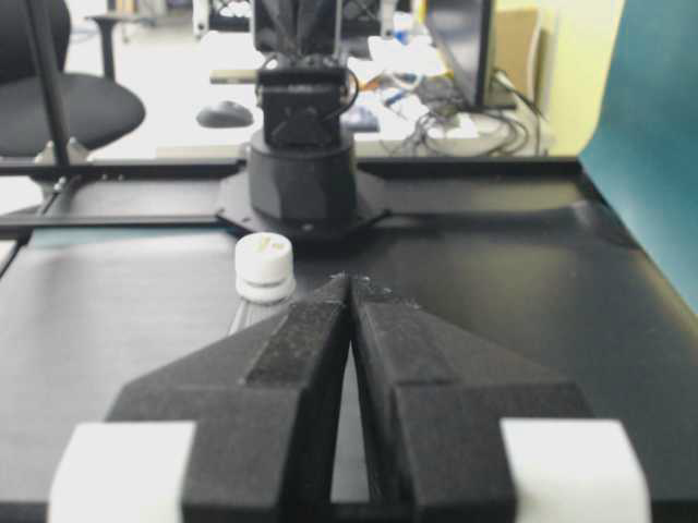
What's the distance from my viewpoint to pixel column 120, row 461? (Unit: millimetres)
Roughly 78 mm from the viewpoint.
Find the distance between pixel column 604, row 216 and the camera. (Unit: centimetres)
I'd say 84.0 cm.
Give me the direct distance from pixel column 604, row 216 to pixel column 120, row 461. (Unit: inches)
About 32.9 in apart.
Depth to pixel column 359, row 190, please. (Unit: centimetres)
It's roughly 82.4 cm from the lens.
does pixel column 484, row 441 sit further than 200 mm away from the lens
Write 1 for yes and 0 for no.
0
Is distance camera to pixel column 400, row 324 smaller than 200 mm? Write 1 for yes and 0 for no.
1
